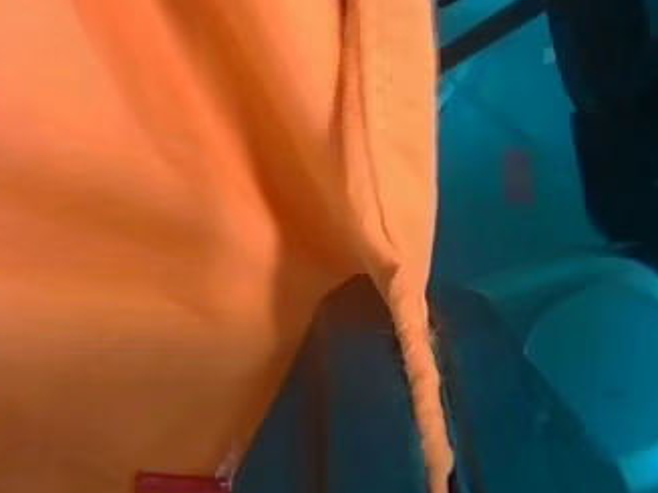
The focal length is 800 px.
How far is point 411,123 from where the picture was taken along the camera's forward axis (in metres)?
0.080

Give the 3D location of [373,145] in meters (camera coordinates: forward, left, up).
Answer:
(0.079, -0.004, 0.010)

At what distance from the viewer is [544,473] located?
0.065 meters

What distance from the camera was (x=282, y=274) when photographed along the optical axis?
0.097 meters

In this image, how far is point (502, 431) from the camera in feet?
0.221

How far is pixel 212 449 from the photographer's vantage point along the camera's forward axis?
0.098 meters

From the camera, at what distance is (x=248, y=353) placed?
98 mm

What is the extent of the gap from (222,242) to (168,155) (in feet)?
0.041

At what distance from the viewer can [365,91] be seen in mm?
80

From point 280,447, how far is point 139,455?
1.51 inches

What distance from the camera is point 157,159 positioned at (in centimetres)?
9.7

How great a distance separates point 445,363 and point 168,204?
0.138 ft

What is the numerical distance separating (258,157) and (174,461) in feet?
0.128

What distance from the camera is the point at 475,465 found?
0.213 ft

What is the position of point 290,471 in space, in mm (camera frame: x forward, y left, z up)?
(66, 3, -19)

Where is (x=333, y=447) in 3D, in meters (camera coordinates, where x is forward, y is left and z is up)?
(0.067, 0.000, -0.017)
